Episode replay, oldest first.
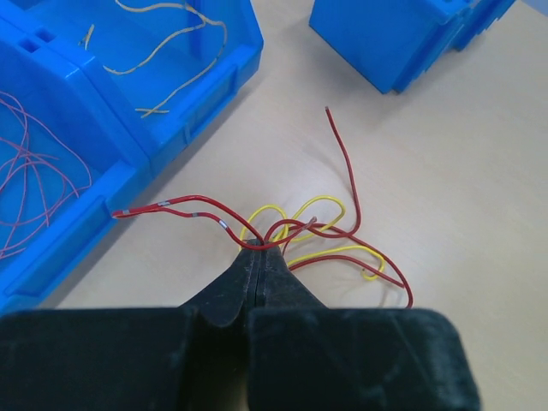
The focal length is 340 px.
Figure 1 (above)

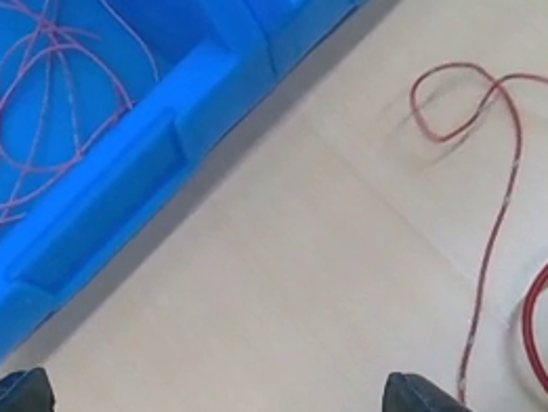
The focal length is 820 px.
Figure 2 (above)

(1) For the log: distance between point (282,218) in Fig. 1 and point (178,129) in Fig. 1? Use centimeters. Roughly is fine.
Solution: 11 cm
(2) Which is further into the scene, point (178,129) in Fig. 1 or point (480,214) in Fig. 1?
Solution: point (480,214) in Fig. 1
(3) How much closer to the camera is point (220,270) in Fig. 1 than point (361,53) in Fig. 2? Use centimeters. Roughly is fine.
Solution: 6 cm
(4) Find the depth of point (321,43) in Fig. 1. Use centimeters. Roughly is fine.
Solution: 39 cm
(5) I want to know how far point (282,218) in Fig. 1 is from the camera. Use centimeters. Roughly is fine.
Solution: 29 cm
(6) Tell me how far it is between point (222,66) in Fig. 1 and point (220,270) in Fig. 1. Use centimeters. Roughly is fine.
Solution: 17 cm
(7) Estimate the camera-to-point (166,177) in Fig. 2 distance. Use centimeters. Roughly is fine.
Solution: 28 cm
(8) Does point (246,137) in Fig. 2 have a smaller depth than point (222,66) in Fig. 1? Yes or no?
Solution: no
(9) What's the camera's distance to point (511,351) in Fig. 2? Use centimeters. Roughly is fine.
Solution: 28 cm
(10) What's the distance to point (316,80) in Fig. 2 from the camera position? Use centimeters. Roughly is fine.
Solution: 33 cm
